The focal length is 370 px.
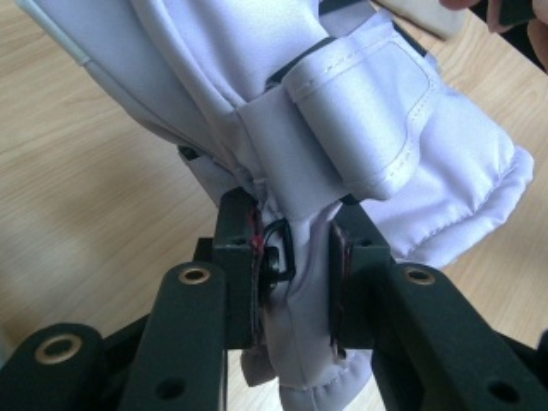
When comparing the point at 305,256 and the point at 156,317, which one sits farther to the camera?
the point at 305,256

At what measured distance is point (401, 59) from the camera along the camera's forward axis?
8.5cm

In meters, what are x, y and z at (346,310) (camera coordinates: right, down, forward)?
(0.016, 0.023, 0.081)

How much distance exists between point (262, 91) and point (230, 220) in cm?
2.9

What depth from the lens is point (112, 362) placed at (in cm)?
6.2

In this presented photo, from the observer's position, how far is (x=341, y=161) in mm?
76

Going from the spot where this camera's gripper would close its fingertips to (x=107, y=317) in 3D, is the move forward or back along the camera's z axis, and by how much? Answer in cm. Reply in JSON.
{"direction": "forward", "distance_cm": 7.3}

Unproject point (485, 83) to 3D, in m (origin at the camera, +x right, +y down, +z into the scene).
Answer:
(0.205, -0.119, 0.373)

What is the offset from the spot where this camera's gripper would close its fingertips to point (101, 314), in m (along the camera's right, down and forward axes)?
(-0.092, 0.049, 0.073)

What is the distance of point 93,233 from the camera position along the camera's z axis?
20.2 cm

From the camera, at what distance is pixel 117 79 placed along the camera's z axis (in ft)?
0.264

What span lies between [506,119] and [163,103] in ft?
1.210

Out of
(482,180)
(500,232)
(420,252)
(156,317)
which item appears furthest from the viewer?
(500,232)

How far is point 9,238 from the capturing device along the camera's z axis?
18.7cm

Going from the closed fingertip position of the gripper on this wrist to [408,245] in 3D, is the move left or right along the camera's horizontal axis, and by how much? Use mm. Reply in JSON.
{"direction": "right", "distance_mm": 35}

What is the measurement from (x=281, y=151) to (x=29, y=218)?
7.05 inches

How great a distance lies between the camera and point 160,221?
217 millimetres

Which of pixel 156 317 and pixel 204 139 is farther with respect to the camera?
pixel 204 139

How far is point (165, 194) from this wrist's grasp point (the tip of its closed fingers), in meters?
0.132

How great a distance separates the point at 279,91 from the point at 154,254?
158 millimetres

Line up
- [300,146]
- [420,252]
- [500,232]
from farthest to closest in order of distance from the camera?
1. [500,232]
2. [420,252]
3. [300,146]

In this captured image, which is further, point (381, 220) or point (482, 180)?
point (482, 180)

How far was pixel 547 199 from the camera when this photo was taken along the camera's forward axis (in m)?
0.328

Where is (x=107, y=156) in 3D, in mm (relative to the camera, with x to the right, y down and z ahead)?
(-103, -30, 223)

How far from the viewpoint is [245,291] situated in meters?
0.078

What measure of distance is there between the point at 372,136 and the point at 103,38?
2.35 inches

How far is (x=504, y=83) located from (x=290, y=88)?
1.290 feet
